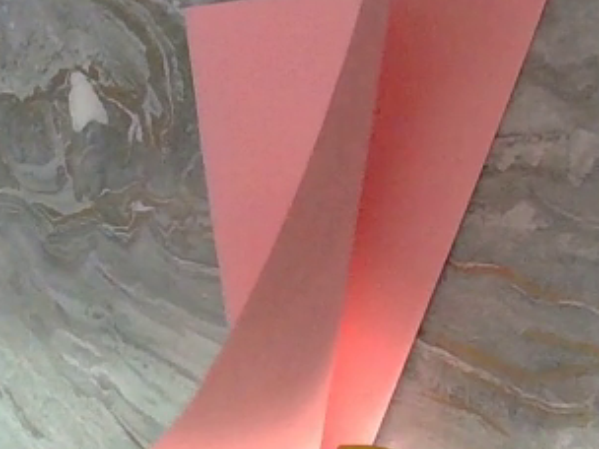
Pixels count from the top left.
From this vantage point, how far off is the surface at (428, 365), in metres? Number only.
0.155
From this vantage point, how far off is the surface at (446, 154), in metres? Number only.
0.138
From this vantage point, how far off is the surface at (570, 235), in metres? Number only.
0.127
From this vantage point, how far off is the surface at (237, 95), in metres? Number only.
0.173
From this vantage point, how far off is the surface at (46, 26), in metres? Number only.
0.229
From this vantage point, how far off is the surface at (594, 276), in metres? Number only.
0.126
